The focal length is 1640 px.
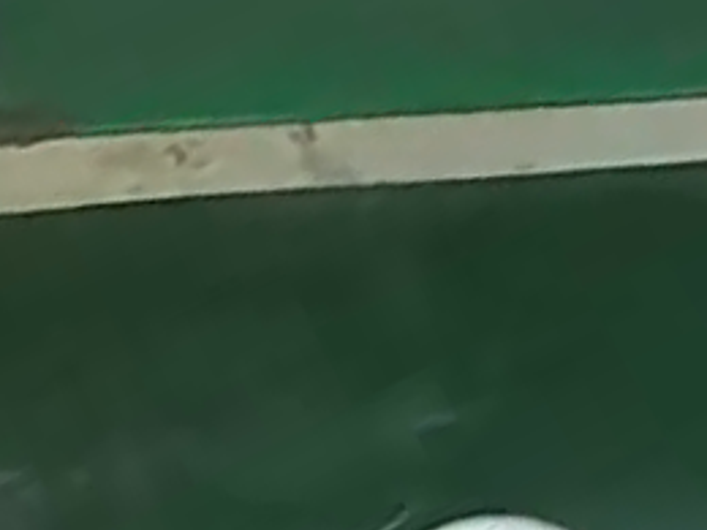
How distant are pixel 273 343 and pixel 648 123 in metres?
0.170

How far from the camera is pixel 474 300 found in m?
0.558

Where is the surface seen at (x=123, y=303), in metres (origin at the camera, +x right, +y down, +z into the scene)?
(-0.076, 0.013, 0.550)

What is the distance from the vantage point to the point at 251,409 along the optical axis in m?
0.536

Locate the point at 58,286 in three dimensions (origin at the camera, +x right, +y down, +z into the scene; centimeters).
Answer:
(-9.8, 0.7, 55.1)

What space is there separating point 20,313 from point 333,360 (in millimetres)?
104

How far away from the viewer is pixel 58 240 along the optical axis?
559mm

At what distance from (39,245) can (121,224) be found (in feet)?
0.092

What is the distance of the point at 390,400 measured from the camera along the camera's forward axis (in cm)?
54.0

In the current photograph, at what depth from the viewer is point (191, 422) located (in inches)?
20.98

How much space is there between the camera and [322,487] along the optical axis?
1.718 feet

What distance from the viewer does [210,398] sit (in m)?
0.538

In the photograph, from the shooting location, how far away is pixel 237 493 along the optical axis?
0.522 meters

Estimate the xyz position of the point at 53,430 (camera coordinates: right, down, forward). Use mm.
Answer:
(-95, 53, 529)

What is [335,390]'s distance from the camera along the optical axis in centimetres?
54.1
